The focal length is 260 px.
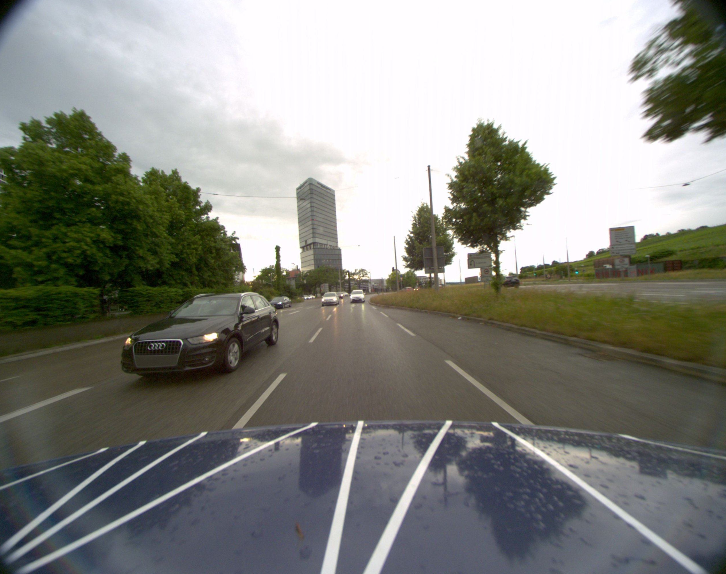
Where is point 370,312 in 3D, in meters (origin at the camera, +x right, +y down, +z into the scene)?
(0.57, 1.85, 18.90)

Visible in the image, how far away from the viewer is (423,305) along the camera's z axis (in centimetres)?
1713

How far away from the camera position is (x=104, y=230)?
13.8m

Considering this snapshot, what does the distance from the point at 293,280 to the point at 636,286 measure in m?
44.6

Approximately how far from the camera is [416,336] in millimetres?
8907

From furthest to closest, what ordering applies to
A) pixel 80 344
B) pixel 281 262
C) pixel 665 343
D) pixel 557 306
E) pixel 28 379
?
pixel 281 262 → pixel 80 344 → pixel 557 306 → pixel 28 379 → pixel 665 343

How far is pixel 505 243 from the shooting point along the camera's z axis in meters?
15.4

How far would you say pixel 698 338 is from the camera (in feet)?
16.8

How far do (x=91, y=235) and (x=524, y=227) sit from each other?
860 inches

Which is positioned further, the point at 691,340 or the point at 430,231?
the point at 430,231

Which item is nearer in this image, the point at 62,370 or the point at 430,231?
the point at 62,370

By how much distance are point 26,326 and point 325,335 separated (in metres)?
11.8

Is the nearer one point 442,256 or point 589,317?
point 589,317

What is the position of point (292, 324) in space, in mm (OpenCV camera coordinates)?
(-3677, 1972, 13639)

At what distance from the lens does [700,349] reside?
183 inches

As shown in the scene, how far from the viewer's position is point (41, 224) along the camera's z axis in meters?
12.9

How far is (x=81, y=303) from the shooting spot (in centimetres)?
1191

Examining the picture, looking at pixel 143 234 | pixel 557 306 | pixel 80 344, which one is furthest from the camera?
pixel 143 234

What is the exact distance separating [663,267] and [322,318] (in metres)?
69.8

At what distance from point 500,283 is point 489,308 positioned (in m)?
2.73

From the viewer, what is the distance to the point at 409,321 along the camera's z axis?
511 inches

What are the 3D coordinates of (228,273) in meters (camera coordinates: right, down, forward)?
(-14.24, -1.38, 27.60)

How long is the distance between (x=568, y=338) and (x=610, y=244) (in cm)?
2896
